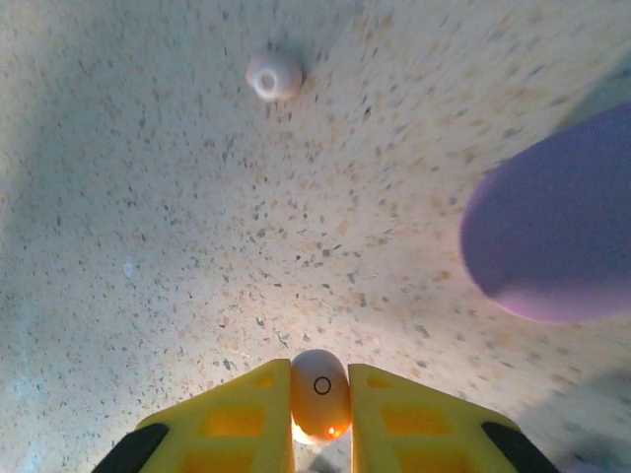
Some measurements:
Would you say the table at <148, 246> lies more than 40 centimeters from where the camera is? no
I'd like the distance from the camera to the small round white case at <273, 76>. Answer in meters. 0.123 meters
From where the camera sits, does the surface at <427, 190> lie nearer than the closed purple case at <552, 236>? no
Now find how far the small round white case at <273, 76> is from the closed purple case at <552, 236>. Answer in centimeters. 9.2 centimeters
